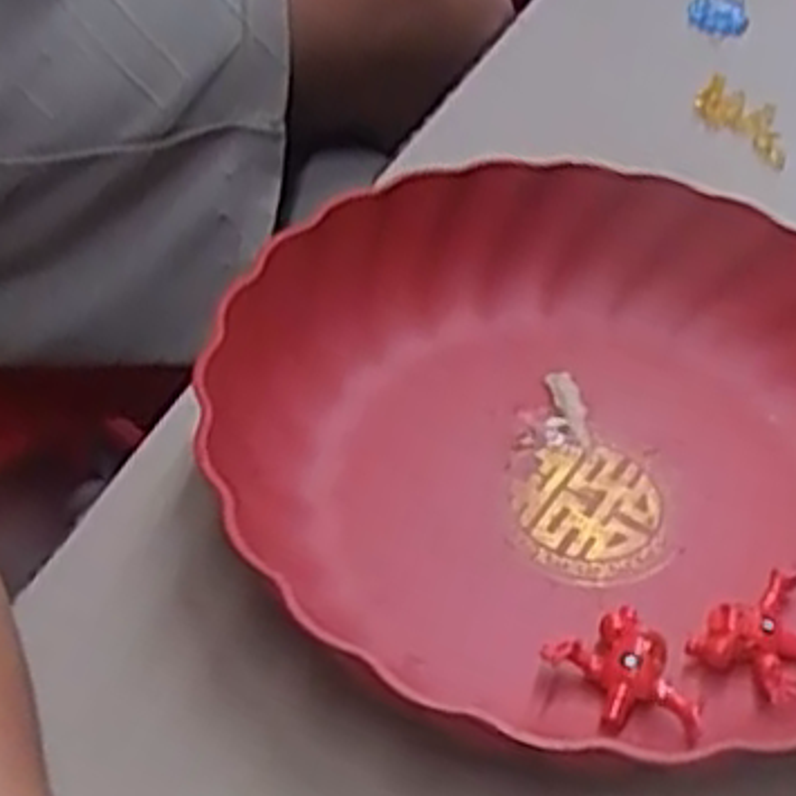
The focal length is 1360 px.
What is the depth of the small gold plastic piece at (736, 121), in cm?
67.5
